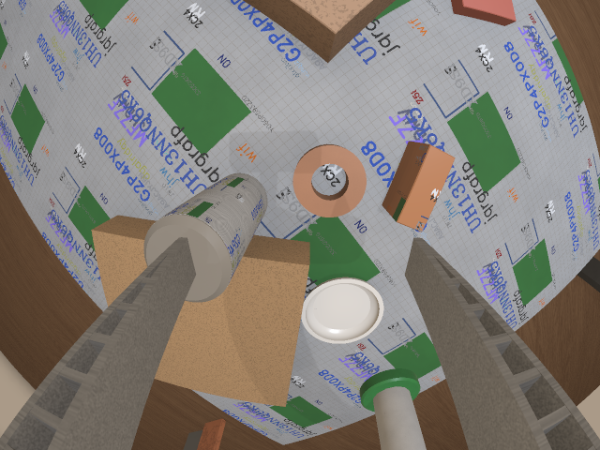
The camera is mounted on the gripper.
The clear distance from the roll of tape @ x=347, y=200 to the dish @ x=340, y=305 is 7 centimeters.
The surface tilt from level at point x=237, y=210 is 90 degrees.
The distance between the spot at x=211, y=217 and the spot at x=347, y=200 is 13 centimeters.
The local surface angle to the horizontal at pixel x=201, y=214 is 90 degrees.
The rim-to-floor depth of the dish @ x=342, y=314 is 1 centimeter.
